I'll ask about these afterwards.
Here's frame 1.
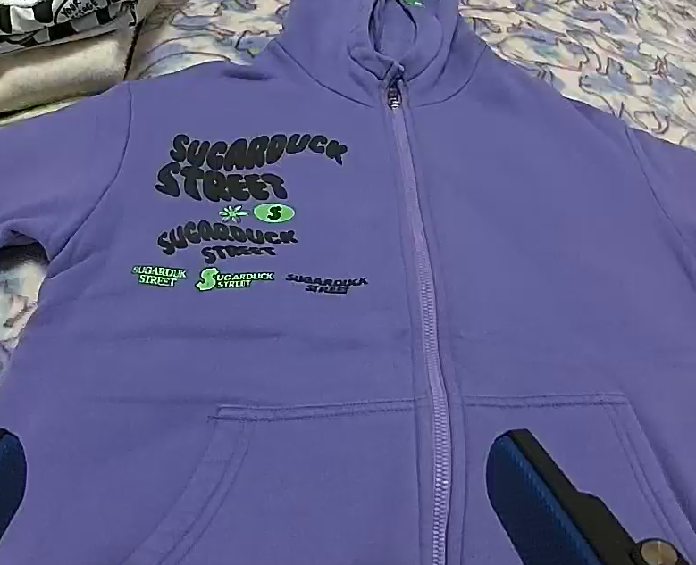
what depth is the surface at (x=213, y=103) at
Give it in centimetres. 43.8 cm
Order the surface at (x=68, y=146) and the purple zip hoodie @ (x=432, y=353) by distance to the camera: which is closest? The purple zip hoodie @ (x=432, y=353)
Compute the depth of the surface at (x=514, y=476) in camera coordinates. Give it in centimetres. 10.4 cm
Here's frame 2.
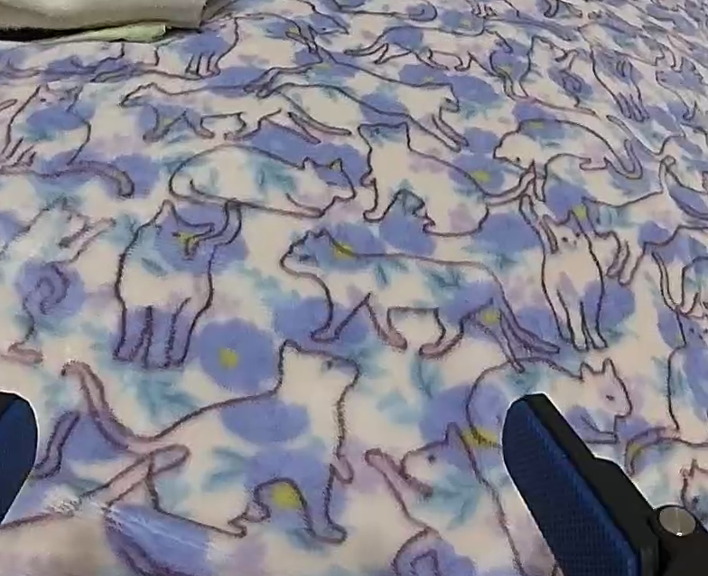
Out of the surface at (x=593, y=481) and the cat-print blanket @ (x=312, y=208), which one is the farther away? The cat-print blanket @ (x=312, y=208)
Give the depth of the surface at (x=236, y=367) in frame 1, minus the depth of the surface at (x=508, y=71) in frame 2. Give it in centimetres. -17.0 cm
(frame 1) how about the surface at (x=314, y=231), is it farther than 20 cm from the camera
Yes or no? Yes
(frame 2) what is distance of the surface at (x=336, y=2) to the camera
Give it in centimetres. 48.4 cm
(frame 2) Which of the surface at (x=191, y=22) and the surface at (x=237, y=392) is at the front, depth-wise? The surface at (x=237, y=392)
